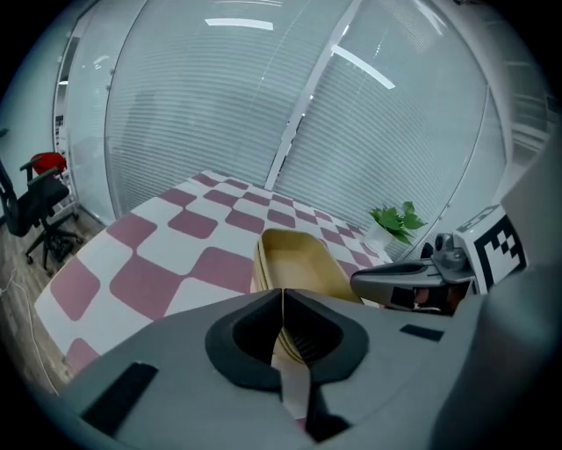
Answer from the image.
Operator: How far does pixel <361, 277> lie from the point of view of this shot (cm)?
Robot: The camera is 13.5 centimeters from pixel <361, 277>.
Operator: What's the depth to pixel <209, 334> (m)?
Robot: 0.045 meters from the camera.
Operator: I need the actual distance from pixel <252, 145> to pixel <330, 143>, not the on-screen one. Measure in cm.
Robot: Looks like 29.8 centimeters.
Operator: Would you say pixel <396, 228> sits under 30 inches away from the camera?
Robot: yes
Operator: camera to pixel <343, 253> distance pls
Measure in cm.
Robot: Maybe 34.0 centimeters.
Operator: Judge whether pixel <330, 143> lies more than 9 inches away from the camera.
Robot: yes
